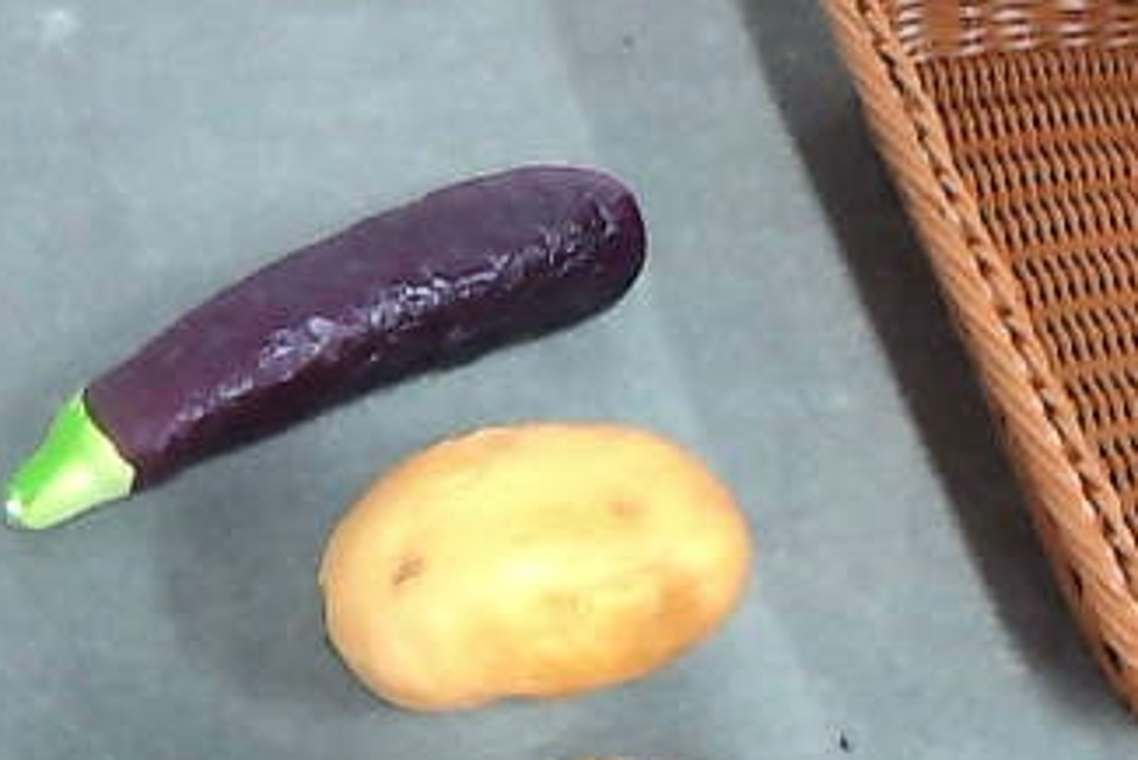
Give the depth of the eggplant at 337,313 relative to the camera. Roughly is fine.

The camera is 38 centimeters from the eggplant at 337,313.

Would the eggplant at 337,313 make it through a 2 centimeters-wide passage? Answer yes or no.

no

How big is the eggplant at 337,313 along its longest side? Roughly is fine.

16 centimeters, roughly.

